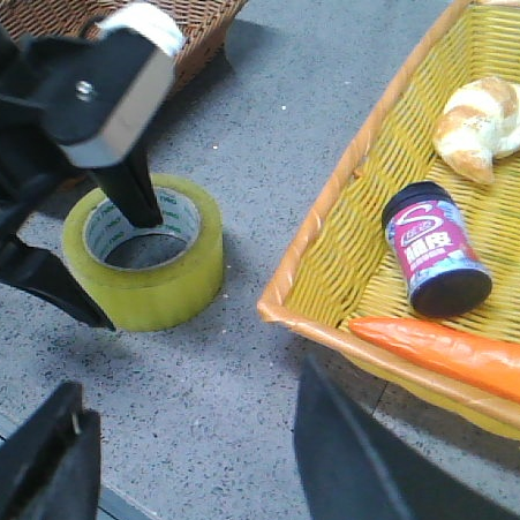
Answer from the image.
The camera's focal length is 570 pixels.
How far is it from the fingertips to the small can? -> Close to 268 millimeters.
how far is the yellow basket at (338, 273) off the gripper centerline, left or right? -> 95 millimeters right to line up with the yellow basket at (338, 273).
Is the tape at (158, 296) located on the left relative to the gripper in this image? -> yes
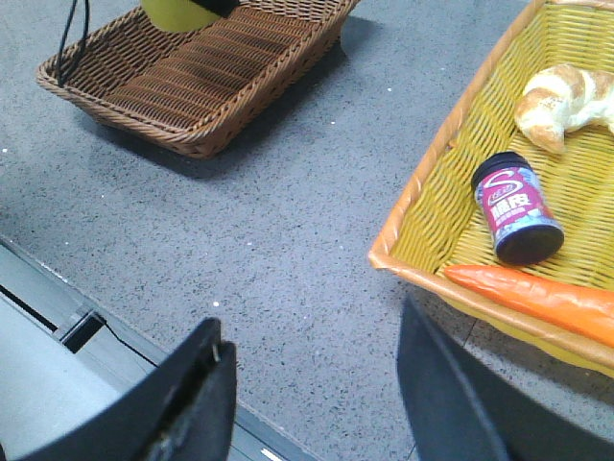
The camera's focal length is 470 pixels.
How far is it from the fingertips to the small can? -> Close to 267 millimeters.
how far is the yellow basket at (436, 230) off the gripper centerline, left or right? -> 96 millimeters right to line up with the yellow basket at (436, 230).
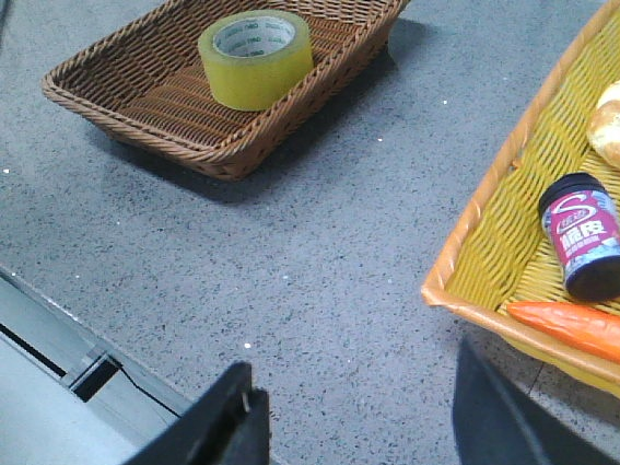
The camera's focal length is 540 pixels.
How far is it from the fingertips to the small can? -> Close to 267 millimeters.
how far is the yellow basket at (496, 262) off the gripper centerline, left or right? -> 96 millimeters right to line up with the yellow basket at (496, 262).
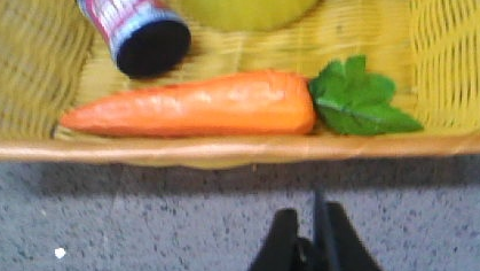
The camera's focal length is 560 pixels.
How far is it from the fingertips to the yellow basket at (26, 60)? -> Close to 264 millimeters.
